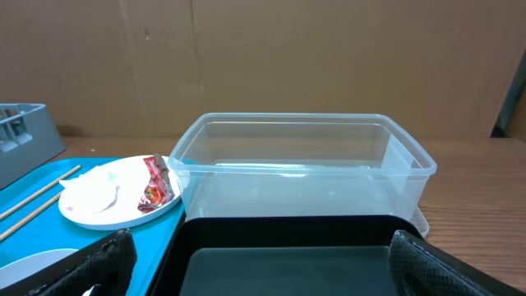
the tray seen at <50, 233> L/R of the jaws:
left
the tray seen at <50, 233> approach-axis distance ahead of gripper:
0.195 metres
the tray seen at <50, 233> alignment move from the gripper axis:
left by 0.278 metres, down by 0.177 metres
